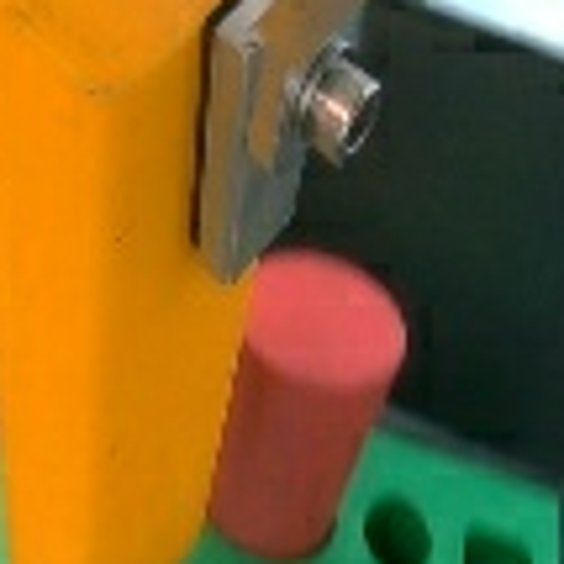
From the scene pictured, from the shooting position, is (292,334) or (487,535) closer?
(292,334)

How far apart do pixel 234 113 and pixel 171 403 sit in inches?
2.61

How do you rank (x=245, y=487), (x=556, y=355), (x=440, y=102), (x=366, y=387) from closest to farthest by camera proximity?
(x=366, y=387), (x=245, y=487), (x=440, y=102), (x=556, y=355)

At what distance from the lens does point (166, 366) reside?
0.159 metres

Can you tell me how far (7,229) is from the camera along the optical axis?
133 mm

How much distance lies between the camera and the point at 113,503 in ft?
0.561

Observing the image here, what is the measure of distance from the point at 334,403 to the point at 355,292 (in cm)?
2.8

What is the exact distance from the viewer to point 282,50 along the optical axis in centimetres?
11.3

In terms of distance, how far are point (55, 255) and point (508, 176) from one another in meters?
0.268

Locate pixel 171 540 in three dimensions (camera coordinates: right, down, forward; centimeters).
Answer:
(-2.9, 5.1, 21.4)

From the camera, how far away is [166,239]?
0.135 meters

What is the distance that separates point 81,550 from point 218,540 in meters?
0.155

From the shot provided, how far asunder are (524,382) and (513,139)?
0.096m

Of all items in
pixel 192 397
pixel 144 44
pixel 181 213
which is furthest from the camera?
pixel 192 397

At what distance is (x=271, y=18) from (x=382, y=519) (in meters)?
0.272

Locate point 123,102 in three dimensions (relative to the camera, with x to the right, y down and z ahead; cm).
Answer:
(-2.1, -1.8, 10.7)

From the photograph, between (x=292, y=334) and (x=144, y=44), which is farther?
(x=292, y=334)

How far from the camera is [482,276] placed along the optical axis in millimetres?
387

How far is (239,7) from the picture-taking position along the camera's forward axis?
0.116 meters

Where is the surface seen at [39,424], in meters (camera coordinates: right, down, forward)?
(-0.049, 0.022, 0.160)

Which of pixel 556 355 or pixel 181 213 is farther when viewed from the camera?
pixel 556 355

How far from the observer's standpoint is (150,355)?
15.1 cm

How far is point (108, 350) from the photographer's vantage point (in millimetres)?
137
